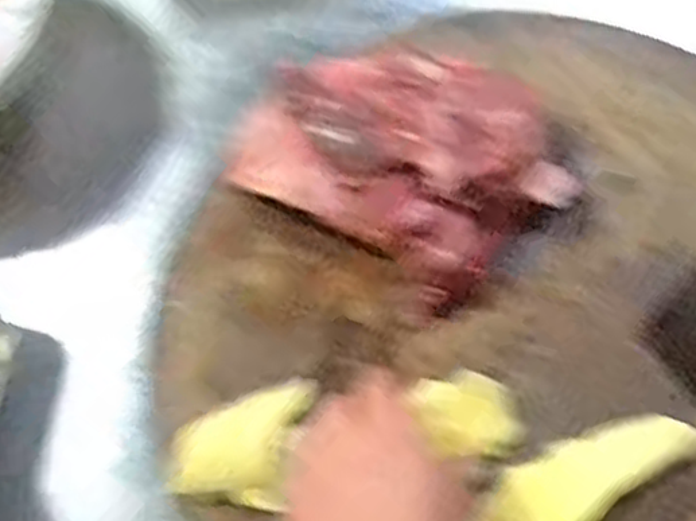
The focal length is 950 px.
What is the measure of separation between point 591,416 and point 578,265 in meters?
0.10

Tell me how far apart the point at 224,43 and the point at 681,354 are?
1.499ft

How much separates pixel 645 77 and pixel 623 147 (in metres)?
0.05

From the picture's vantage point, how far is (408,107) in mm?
590

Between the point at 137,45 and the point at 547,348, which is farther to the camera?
the point at 137,45

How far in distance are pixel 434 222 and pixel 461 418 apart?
0.12 meters

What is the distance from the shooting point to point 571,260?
59.5cm

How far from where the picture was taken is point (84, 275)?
0.74m

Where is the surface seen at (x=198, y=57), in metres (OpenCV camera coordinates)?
(-0.118, -0.163, 0.802)

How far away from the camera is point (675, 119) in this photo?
0.61m

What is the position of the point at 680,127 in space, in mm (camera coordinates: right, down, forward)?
(219, -89, 609)

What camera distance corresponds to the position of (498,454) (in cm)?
54.8

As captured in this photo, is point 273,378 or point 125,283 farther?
point 125,283

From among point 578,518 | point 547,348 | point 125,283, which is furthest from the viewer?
point 125,283

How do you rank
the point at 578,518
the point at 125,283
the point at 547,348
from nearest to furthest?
the point at 578,518 < the point at 547,348 < the point at 125,283

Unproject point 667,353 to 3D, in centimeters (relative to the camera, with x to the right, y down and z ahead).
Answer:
(19.5, 5.6, 56.0)

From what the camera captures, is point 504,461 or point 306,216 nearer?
point 504,461

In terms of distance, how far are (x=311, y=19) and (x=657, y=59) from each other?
0.30 meters

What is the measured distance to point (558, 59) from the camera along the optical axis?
2.124 feet

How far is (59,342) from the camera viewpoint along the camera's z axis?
71.2 cm

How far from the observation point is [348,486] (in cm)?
46.6

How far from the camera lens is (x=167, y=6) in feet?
2.67

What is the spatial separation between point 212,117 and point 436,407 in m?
0.34
